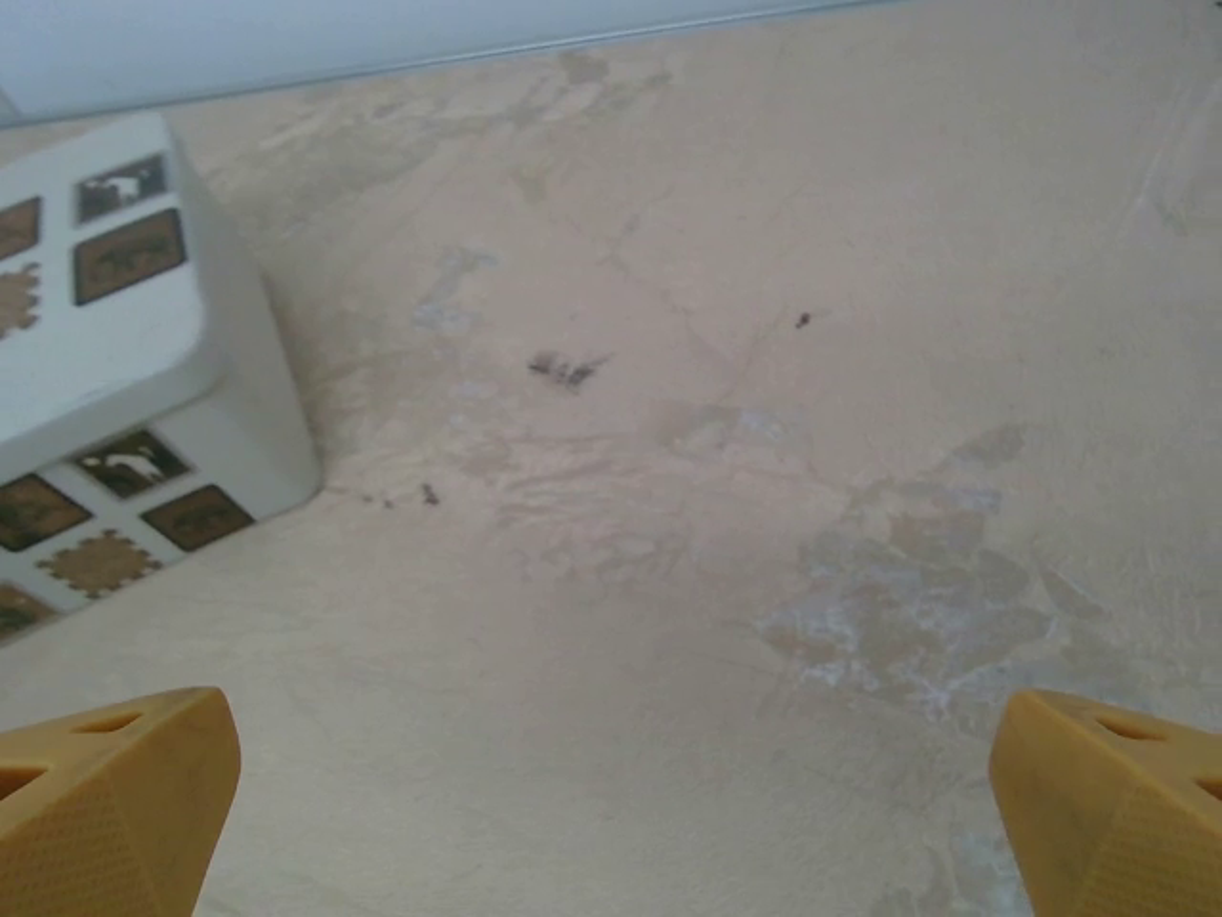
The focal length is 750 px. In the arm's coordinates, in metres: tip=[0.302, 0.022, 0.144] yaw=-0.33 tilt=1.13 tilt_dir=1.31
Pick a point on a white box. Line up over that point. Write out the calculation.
White box: at (155, 434)
Going straight down, the gripper lands at: (704, 895)
Error right in the image: about -0.161 m
Error up in the image: about 0.125 m
Image right, in the arm's axes = (cos(yaw), sin(yaw)) = (cos(-0.33), sin(-0.33)) = (0.946, -0.324)
Image up, in the arm's axes = (-sin(yaw), cos(yaw)) = (0.324, 0.946)
Move = error right * image right + error up * image up = -0.161 * (0.946, -0.324) + 0.125 * (0.324, 0.946) = (-0.112, 0.170) m
Target = tip + move = (0.302, 0.022) + (-0.112, 0.170) = (0.190, 0.192) m
Length of the move = sqrt((-0.112)^2 + 0.170^2) = 0.204 m
Lined up before moving (within 0.02 m)? 0.204 >= 0.02, so no
